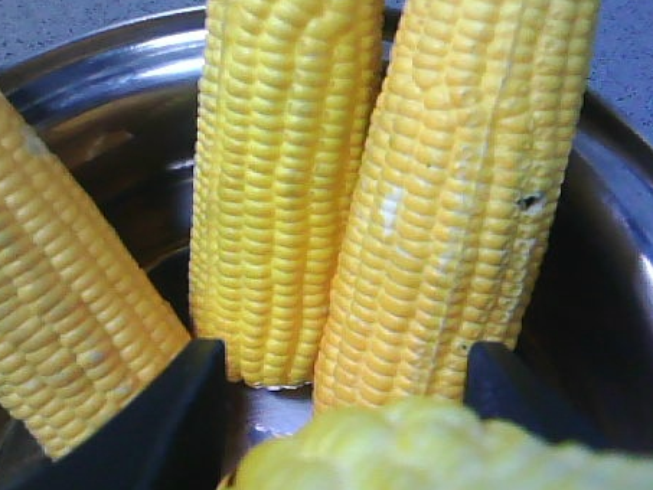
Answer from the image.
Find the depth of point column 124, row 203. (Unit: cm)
24.0 cm.
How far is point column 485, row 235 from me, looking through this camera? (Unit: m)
0.165 m.
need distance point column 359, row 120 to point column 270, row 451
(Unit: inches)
4.7 in.
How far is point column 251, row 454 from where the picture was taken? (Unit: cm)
8.8 cm.
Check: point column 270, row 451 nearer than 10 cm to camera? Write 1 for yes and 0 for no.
1
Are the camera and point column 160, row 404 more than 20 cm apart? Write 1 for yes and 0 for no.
0
